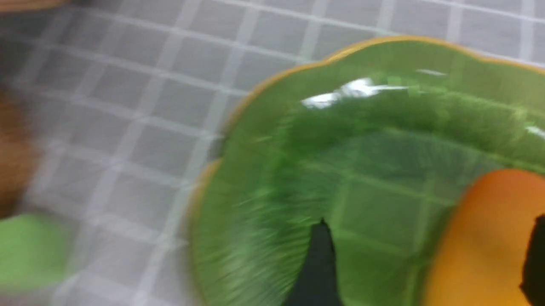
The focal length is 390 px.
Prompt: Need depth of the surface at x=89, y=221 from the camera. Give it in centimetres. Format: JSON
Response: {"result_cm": 24.7}

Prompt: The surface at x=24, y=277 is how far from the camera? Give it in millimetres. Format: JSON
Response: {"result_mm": 207}

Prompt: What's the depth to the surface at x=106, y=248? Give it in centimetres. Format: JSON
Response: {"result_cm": 24.0}

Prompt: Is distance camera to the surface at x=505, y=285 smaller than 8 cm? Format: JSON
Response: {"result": false}

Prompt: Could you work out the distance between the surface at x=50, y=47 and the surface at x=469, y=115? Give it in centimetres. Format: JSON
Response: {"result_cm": 30.6}

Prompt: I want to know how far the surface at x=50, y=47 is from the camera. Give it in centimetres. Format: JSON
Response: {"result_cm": 30.3}

